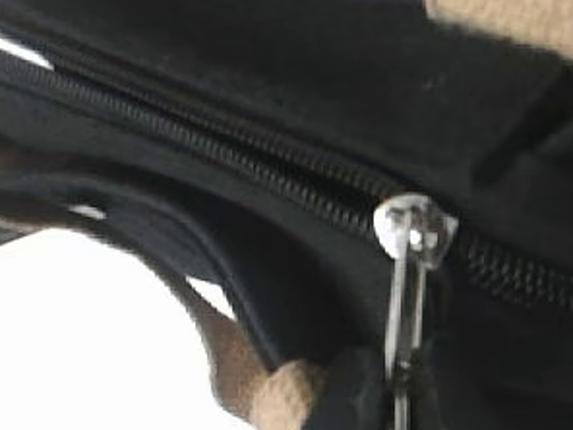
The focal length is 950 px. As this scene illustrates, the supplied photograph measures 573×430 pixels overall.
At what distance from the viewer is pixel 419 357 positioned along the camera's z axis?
113 millimetres

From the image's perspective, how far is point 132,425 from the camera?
17.89 inches

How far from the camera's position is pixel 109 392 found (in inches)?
18.32

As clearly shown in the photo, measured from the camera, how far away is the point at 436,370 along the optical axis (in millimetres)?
107

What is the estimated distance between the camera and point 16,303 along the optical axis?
1.685 feet

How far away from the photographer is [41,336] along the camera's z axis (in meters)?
0.50

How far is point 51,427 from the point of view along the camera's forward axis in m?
0.50

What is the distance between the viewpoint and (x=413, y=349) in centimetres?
11.1
